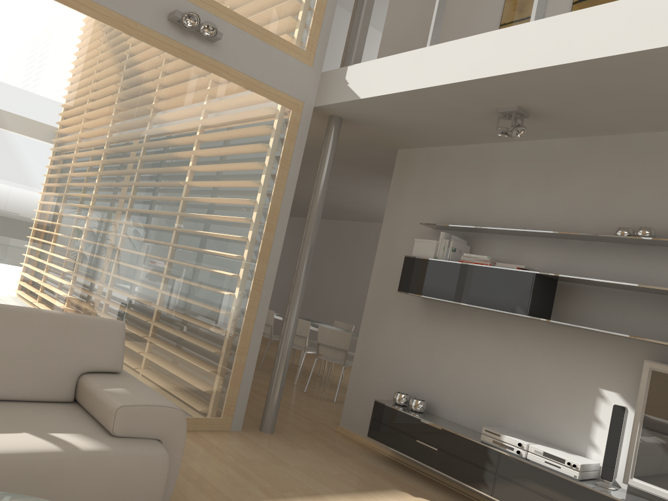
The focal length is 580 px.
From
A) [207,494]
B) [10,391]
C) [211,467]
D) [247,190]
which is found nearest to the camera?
[10,391]

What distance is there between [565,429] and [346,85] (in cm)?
293

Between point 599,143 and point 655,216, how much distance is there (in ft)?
2.22

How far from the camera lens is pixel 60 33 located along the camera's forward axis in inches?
139

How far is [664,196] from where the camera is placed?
3641 millimetres

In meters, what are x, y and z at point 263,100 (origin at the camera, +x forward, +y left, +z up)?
(4.49, 0.55, 1.17)

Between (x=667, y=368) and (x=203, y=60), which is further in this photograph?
(x=203, y=60)

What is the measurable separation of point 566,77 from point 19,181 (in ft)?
10.7

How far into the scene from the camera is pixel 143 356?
13.3 ft

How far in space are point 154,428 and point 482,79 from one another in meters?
2.68

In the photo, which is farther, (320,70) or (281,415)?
(281,415)

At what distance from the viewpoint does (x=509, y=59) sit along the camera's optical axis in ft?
11.1

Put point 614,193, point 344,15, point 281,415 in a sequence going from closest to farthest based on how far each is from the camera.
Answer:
point 614,193 < point 281,415 < point 344,15

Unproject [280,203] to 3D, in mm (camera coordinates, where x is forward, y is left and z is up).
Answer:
(4668, 429, 382)

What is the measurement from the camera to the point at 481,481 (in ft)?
12.6

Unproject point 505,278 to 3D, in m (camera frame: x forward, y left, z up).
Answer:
(4.02, -1.20, -0.19)

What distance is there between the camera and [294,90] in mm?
4662

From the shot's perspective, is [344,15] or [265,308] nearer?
[265,308]

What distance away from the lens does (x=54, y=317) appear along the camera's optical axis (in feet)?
9.49

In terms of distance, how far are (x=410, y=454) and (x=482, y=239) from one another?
1741 mm

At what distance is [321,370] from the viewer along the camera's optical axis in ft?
29.8

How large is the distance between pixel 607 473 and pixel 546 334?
0.96 meters

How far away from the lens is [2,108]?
3.37 m
